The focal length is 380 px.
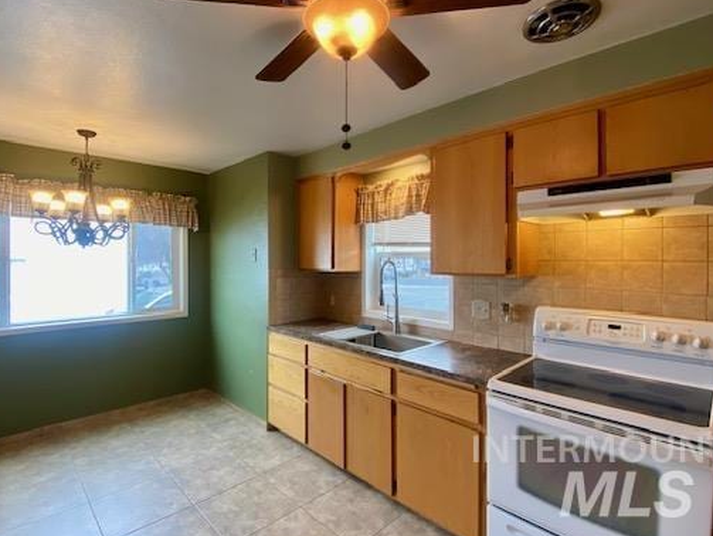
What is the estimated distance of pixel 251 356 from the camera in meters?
3.48

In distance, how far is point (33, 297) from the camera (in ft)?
10.3

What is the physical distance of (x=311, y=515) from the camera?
7.28 ft

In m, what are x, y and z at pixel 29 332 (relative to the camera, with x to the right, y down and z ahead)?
(-2.71, 0.53, 3.05)

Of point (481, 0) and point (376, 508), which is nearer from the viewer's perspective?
point (481, 0)

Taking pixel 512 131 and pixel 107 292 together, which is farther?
pixel 107 292

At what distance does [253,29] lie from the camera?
1.51m

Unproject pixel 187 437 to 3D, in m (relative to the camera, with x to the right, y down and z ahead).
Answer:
(-1.39, 1.39, 3.11)

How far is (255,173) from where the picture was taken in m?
3.37

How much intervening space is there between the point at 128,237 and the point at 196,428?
1.94m

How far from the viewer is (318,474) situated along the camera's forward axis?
2.65 meters

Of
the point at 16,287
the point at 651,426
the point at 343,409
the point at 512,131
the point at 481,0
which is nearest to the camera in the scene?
the point at 481,0

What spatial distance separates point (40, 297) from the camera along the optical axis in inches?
125

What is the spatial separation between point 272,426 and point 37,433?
1.92 m

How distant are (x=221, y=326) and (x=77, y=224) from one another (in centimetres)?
165

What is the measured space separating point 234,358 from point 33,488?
1.66 metres

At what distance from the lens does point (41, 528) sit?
206 cm

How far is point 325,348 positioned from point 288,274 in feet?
3.02

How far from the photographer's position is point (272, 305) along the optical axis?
3.27m

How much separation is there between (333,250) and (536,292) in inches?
59.2

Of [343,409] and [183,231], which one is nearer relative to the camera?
[343,409]

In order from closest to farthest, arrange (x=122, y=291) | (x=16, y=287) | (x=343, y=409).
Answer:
1. (x=343, y=409)
2. (x=16, y=287)
3. (x=122, y=291)

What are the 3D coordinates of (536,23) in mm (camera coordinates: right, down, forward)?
(721, -987, 1516)
